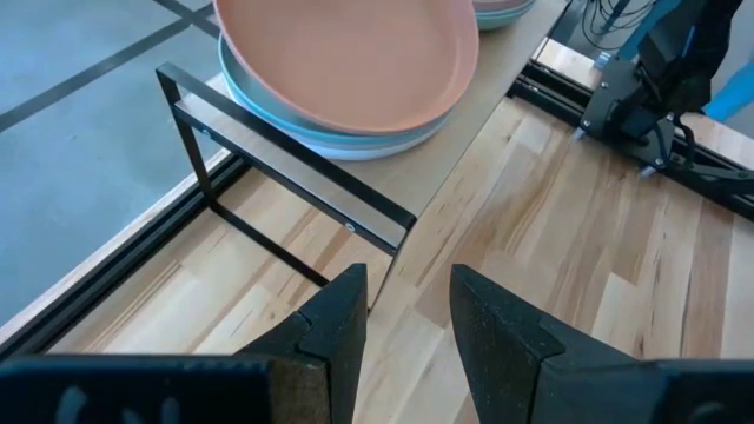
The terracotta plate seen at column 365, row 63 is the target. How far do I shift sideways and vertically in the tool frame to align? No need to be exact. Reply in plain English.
In gripper coordinates, pointing the fingers straight at the terracotta plate seen at column 365, row 63 calls for a shift of 2 centimeters to the left and 7 centimeters up.

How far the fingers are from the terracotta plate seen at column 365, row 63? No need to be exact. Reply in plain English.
Measured from the fingertips, the terracotta plate seen at column 365, row 63 is 22 centimeters away.

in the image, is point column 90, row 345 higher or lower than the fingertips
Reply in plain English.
Point column 90, row 345 is lower in the image.

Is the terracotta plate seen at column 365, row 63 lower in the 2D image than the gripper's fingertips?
No.

